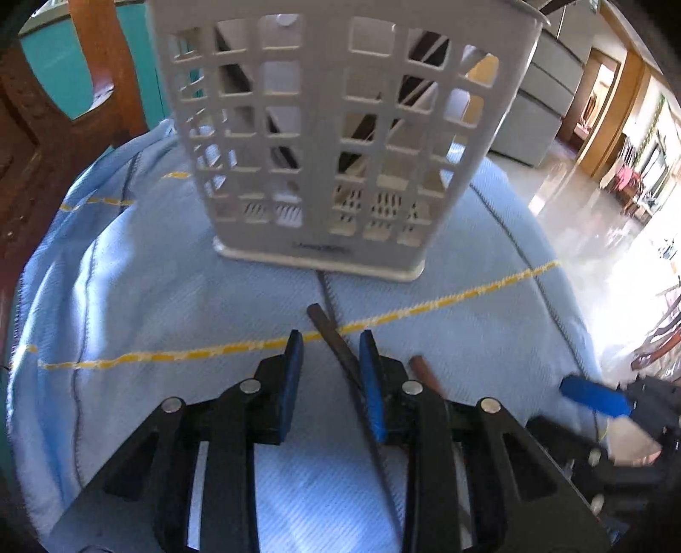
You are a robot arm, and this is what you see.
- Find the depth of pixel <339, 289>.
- 5.8 inches
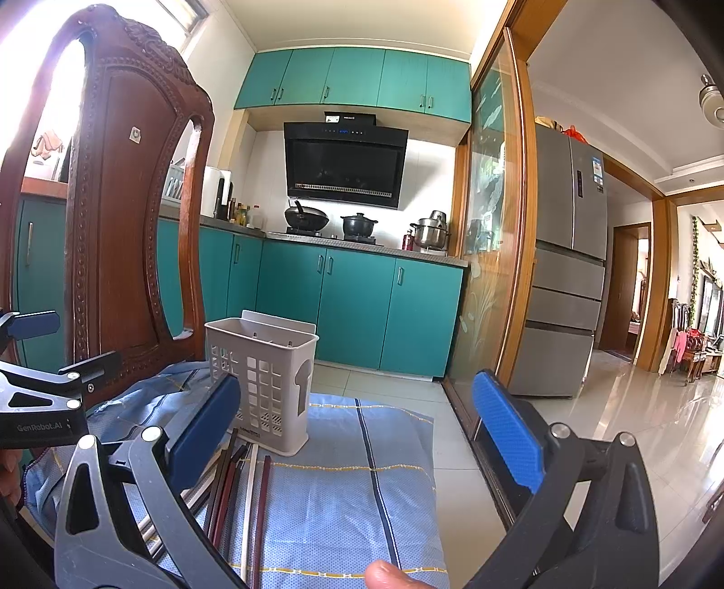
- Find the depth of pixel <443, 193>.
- 80.6 inches
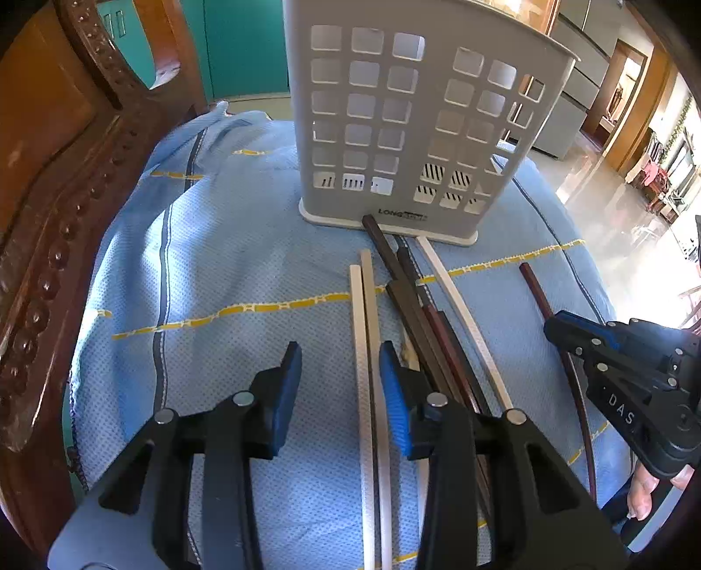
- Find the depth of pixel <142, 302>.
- 5.4 inches
